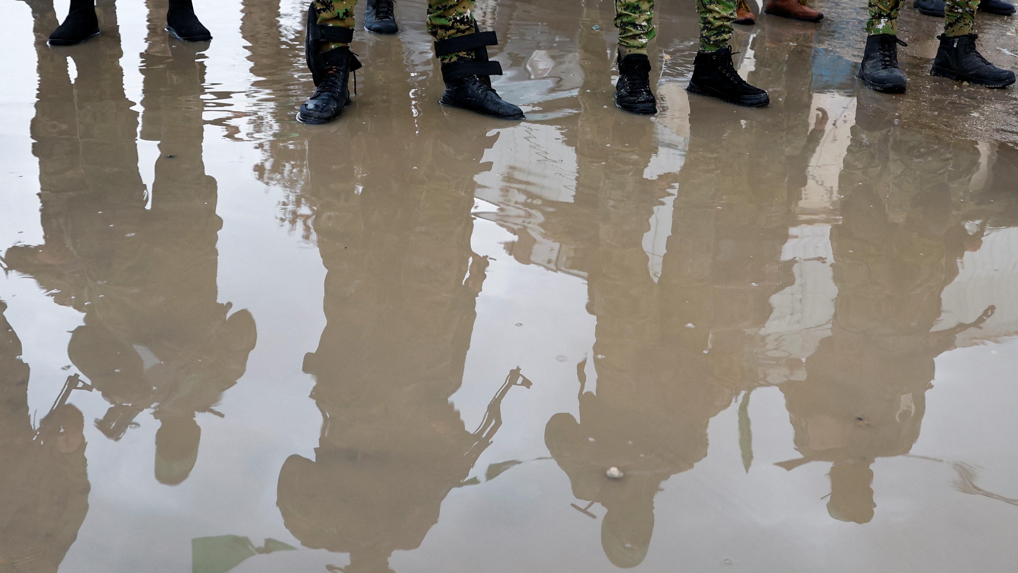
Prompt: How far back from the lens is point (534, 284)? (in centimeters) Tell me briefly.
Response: Along the camera's viewing axis, point (534, 284) is 203.3 centimeters out.

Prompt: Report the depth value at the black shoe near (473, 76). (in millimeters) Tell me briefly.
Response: The black shoe near (473, 76) lies at roughly 2981 millimeters from the camera.

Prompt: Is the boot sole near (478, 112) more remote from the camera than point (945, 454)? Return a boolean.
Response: true

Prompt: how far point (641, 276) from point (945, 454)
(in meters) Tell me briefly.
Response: The 3D distance between point (641, 276) and point (945, 454) comes to 0.698 meters.

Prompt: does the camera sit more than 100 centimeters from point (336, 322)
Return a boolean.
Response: true

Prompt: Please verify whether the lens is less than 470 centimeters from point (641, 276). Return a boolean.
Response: true

